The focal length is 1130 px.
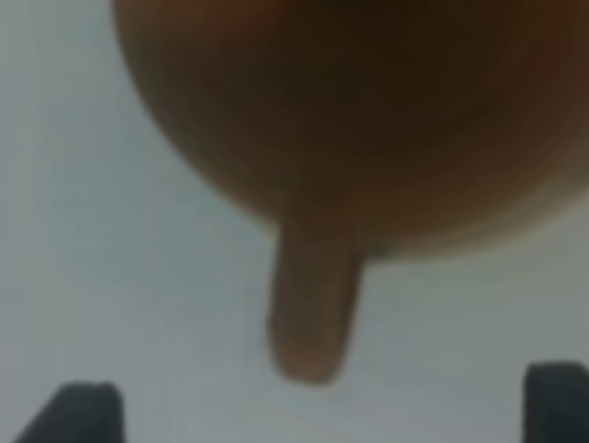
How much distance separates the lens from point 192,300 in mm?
239

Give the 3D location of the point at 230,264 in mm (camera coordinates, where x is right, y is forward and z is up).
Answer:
(-13, 237, -9)

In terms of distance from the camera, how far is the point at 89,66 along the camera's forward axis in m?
0.239

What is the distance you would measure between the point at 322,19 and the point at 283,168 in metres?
0.024

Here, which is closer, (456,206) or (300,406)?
(456,206)

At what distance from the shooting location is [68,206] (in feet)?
0.793

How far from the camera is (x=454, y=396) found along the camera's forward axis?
0.760 feet

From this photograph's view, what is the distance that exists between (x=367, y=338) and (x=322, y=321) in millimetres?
59

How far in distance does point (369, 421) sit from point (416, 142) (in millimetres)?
85

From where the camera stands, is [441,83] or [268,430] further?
[268,430]

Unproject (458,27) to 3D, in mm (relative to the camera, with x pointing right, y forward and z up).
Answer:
(24, 163, 28)

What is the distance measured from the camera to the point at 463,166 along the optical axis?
0.564 feet

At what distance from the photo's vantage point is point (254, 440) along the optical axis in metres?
0.239

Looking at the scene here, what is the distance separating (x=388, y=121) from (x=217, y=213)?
3.05 inches

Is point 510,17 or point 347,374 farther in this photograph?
point 347,374

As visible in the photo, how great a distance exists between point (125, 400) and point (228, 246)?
4.0 centimetres

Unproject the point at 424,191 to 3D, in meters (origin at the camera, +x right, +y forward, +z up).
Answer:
(0.020, 0.173, 0.005)

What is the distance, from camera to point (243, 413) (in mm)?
239

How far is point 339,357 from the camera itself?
0.770 feet

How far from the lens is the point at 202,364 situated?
0.240m

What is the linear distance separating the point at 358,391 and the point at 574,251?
0.169ft
